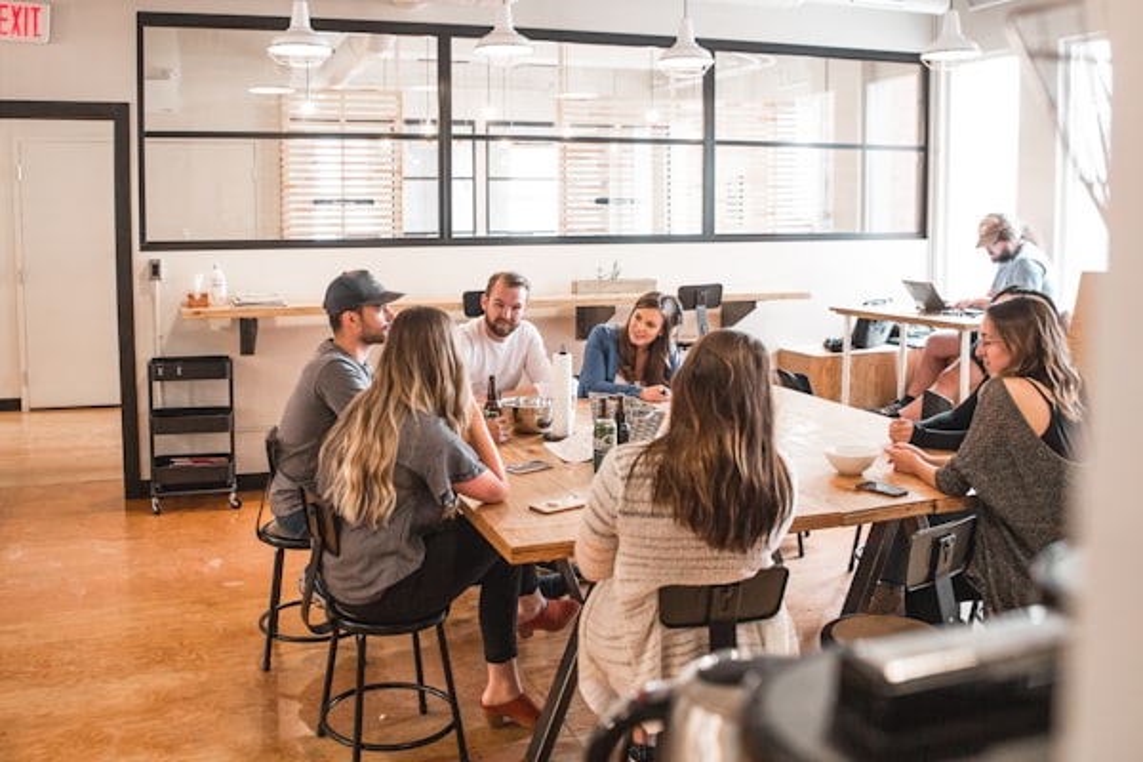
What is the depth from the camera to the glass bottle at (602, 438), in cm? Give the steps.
Opposite edges: (595, 396), (596, 472)
Real size across the view ≈ 21.3 cm
Size in the image = √((596 − 595)² + (472 − 396)²) = 76 px
Focal length ≈ 1230 px
Depth = focal length × real size / size in the image = 1230 × 21.3 / 76 = 344.7 cm
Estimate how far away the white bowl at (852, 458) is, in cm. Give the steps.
Opposite edges: (825, 456), (881, 453)
Real size across the view ≈ 14.9 cm
Size in the image = √((881 − 825)² + (456 − 453)²) = 56 px
Depth = focal length × real size / size in the image = 1230 × 14.9 / 56 = 327.3 cm
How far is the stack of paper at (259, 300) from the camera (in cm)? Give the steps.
Opposite edges: (233, 299), (284, 299)
Real size across the view ≈ 26.9 cm
Size in the image = 284 − 233 = 51 px
Depth = focal length × real size / size in the image = 1230 × 26.9 / 51 = 648.8 cm
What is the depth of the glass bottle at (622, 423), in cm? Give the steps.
Opposite edges: (619, 396), (623, 444)
Real size across the view ≈ 14.4 cm
Size in the image = √((623 − 619)² + (444 − 396)²) = 48 px
Depth = focal length × real size / size in the image = 1230 × 14.4 / 48 = 369.0 cm
